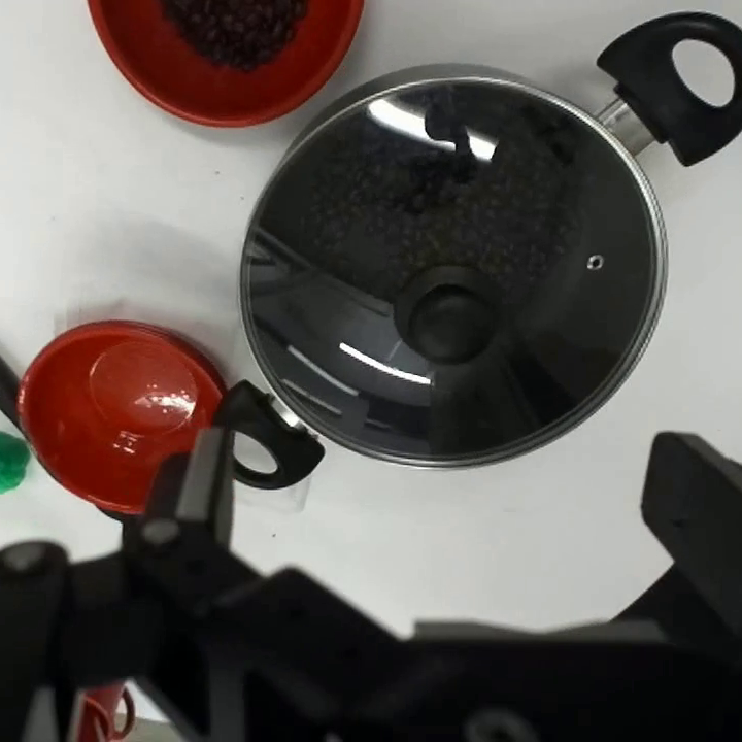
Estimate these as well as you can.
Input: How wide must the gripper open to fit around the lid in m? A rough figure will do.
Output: 0.25 m
